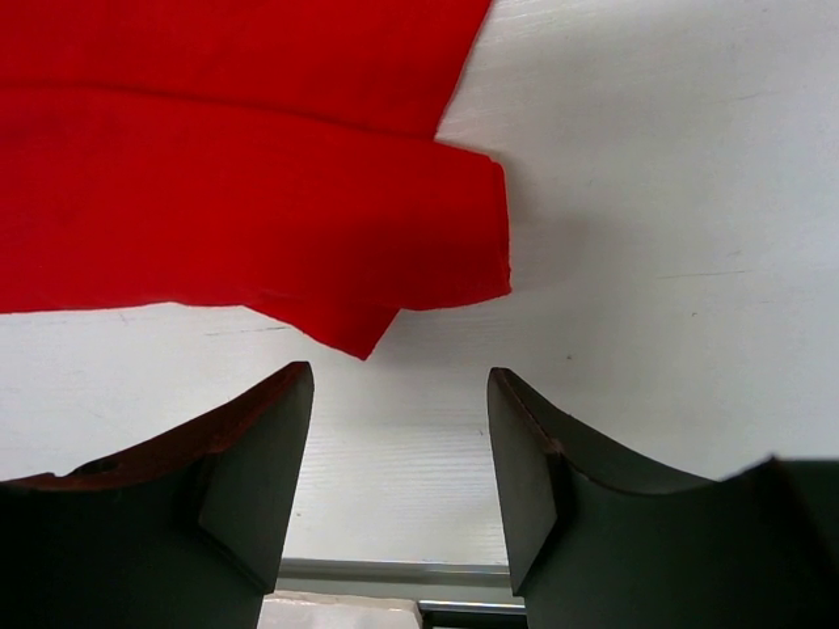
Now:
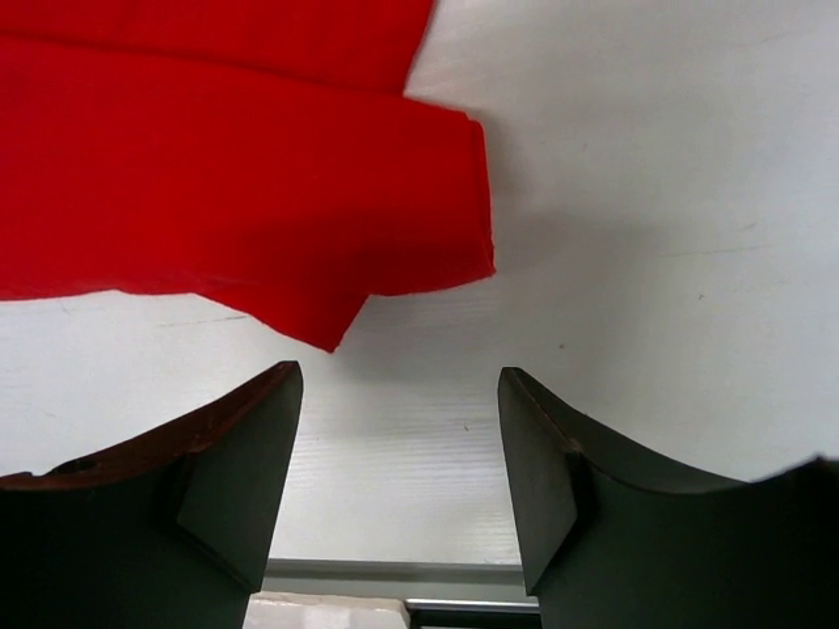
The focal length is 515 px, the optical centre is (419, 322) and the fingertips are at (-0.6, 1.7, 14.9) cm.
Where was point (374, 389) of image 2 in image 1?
[399, 396]
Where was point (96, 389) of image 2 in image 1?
[143, 393]
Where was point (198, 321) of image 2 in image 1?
[242, 331]
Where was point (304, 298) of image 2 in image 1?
[343, 311]
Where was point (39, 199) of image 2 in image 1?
[113, 222]
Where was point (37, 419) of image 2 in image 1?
[85, 420]
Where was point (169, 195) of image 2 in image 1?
[227, 220]
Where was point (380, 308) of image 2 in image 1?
[411, 322]
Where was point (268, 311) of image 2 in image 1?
[308, 322]
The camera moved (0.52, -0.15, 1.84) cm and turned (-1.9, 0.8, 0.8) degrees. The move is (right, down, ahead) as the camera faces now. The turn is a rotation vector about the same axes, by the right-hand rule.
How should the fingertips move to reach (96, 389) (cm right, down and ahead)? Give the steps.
Same point in image 1: (143, 393)
Lens distortion: small
Without the rotation = (143, 393) rotated by (1.9, -0.8, -0.8) degrees = (136, 380)
Shift in x = 136 - 96 = 40 px
Pixels from centre = 136 - 419 = -283 px
Depth = (focal length * move right - pixels from centre * move ahead) / shift = (515 * 0.52 - (-283) * 1.84) / 40 = (267.8 - (-520.72)) / 40 = 788.52 / 40 = 19.7 cm
Right of the camera = (x - centre x) * depth / focal length = (96 - 419) * 19.7 / 515 = -12.4 cm
Down from the camera = (y - centre y) * depth / focal length = (389 - 322) * 19.7 / 515 = 2.6 cm
From the fingertips = (right, down, depth) - fingertips = (-12.4, 2.6, 19.7) - (-0.6, 1.7, 14.9) = (-11.8, 0.9, 4.8) cm
Between the fingers? no
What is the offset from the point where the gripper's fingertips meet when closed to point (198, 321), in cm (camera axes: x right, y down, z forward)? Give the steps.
Same point in image 1: (242, 331)
Lens distortion: small
Without the rotation = (242, 331) rotated by (1.9, -0.8, -0.8) degrees = (234, 316)
Shift in x = 234 - 198 = 36 px
Pixels from centre = 234 - 419 = -185 px
Depth = (focal length * move right - pixels from centre * move ahead) / shift = (515 * 0.52 - (-185) * 1.84) / 36 = (267.8 - (-340.4)) / 36 = 608.2 / 36 = 16.9 cm
Right of the camera = (x - centre x) * depth / focal length = (198 - 419) * 16.9 / 515 = -7.3 cm
Down from the camera = (y - centre y) * depth / focal length = (321 - 322) * 16.9 / 515 = 0.0 cm
From the fingertips = (right, down, depth) - fingertips = (-7.3, 0.0, 16.9) - (-0.6, 1.7, 14.9) = (-6.7, -1.7, 2.0) cm
Between the fingers? no
